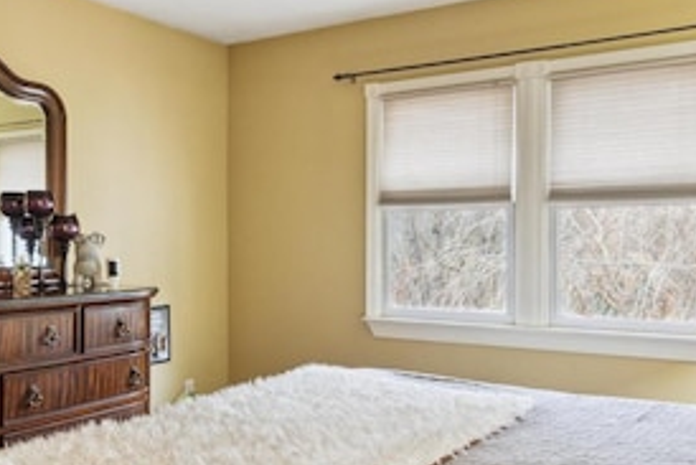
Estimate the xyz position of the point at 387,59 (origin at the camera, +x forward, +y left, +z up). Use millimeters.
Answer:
(4105, -192, 951)

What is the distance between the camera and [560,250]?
3.72 metres

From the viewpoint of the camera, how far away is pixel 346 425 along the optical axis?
1.89 m

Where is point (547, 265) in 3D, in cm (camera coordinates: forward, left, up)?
(371, -93, -16)

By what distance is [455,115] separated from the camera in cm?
394

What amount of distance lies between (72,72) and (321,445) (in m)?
2.57

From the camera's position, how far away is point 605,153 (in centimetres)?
361

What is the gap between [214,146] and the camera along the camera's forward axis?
14.7 feet

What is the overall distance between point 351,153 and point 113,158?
1328mm

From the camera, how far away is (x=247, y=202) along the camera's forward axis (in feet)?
14.9

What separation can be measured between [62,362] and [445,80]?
2373mm

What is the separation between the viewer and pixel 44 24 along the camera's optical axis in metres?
3.35

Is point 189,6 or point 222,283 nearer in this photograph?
point 189,6

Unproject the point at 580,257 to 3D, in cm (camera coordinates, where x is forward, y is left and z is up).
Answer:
(370, -108, -12)

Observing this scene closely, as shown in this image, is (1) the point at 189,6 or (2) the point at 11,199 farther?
(1) the point at 189,6

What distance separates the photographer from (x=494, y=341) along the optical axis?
380 cm

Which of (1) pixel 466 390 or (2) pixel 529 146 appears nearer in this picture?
(1) pixel 466 390

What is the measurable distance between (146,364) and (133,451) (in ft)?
5.36

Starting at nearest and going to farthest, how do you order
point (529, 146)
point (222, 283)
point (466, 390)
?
point (466, 390) → point (529, 146) → point (222, 283)

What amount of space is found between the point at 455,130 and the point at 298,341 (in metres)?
1.51

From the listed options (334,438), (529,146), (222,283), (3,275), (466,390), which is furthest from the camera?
(222,283)

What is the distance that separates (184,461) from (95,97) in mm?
2572

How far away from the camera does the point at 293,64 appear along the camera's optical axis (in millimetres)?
4385
